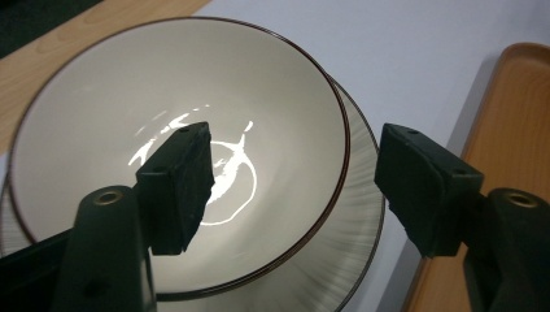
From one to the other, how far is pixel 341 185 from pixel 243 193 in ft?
0.261

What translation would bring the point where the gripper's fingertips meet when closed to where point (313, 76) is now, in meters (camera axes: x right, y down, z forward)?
(0.012, -0.031, 0.017)

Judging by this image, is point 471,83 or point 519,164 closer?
point 519,164

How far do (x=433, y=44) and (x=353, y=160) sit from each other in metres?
0.165

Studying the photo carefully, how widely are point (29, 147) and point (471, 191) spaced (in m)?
0.141

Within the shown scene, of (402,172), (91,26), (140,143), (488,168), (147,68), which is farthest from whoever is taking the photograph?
(91,26)

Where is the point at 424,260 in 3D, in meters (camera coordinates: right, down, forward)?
(0.078, 0.054, 0.146)

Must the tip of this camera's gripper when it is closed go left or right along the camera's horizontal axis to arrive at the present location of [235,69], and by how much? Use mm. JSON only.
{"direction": "left", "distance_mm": 25}

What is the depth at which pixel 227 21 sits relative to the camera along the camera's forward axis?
0.129 m

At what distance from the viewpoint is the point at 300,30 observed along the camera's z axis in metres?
0.241

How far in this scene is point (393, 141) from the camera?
93 mm

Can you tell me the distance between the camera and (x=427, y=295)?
0.478ft

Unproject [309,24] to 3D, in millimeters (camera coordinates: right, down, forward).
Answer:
(30, -116, 247)

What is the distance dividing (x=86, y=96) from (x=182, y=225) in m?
0.082

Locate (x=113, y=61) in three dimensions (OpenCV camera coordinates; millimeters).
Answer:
(-71, -42, 123)

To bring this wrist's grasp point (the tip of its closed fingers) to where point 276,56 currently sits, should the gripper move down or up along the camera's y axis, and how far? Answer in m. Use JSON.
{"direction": "up", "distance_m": 0.042}

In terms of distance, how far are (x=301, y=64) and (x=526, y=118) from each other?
0.637ft

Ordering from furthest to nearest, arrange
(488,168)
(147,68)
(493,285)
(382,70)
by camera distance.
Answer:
(382,70) → (488,168) → (147,68) → (493,285)

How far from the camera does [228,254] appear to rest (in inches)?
5.77

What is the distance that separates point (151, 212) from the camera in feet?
0.247

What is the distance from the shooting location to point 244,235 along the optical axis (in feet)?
0.498

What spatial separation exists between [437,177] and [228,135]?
125 millimetres

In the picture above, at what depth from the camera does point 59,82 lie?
108 millimetres

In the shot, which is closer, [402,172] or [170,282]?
[402,172]

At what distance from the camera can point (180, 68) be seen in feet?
0.468

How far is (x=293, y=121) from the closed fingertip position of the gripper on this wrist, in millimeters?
37

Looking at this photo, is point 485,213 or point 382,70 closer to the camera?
point 485,213
